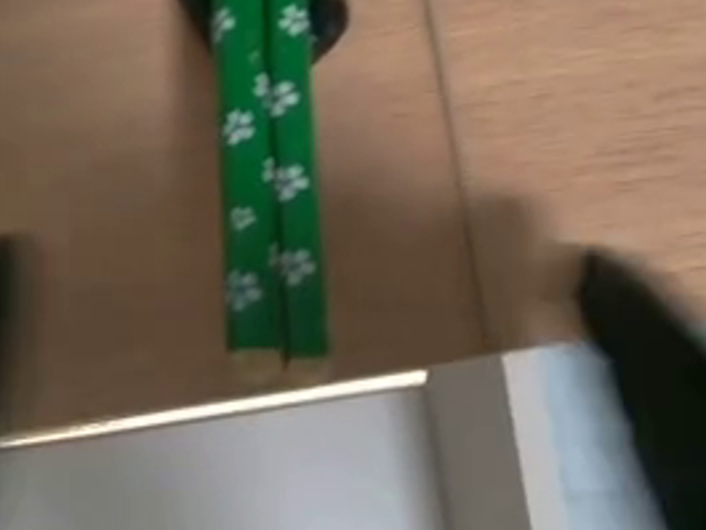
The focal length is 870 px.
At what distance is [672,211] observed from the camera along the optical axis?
148mm

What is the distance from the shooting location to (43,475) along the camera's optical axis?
0.52m

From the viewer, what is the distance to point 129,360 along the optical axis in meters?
0.13

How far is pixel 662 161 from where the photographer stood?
0.15m

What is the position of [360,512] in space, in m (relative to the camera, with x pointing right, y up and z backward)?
(0.004, -0.157, -0.552)

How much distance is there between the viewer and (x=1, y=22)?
0.441ft

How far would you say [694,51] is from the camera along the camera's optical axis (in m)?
0.15

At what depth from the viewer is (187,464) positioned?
0.54 metres

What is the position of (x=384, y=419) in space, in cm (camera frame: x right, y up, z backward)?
(1.9, -9.8, -55.9)

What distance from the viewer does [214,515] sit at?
537 millimetres
